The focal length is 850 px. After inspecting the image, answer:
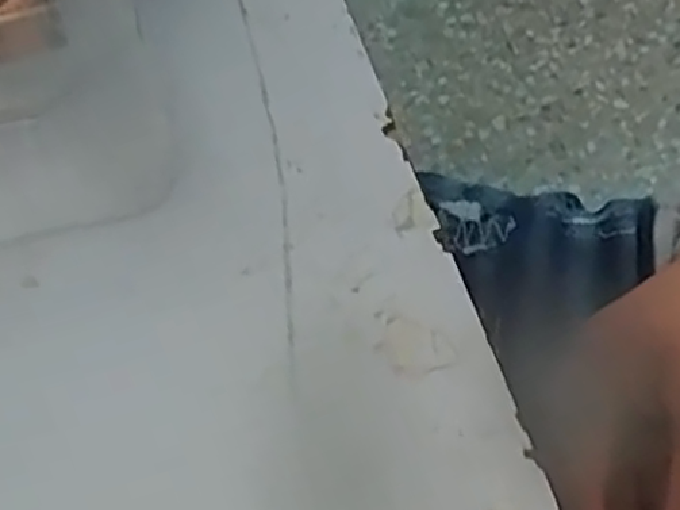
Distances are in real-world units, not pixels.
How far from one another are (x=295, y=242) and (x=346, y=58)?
6.3cm

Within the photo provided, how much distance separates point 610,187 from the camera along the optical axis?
1155mm

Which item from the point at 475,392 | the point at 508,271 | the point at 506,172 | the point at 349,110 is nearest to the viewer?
the point at 475,392

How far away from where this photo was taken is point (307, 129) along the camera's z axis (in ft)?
0.790

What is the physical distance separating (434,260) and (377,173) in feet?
0.099

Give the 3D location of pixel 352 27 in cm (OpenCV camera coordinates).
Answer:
(0.3, -6.5, 25.9)

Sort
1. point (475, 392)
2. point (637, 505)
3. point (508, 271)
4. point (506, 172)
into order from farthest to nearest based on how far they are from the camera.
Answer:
point (506, 172) > point (508, 271) > point (637, 505) > point (475, 392)

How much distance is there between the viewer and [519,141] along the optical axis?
1.179m

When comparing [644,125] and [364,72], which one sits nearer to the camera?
[364,72]

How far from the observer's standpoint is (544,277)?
374 millimetres

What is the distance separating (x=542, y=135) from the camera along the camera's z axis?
118.7 cm

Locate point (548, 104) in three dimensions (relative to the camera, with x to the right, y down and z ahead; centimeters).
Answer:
(27.2, -19.5, 121.3)

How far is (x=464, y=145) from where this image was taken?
1.158 metres

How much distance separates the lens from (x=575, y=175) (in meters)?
1.161

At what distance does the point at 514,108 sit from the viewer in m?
1.210

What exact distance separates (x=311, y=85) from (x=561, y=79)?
1053mm

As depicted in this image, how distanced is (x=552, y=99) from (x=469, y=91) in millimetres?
109

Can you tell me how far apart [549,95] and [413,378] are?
42.51 inches

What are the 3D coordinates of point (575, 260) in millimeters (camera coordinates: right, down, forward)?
(100, 4, 386)

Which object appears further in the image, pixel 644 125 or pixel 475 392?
pixel 644 125

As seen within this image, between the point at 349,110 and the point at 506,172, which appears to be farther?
the point at 506,172

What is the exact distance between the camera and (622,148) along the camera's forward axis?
1.188 m

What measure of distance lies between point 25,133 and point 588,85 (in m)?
1.095
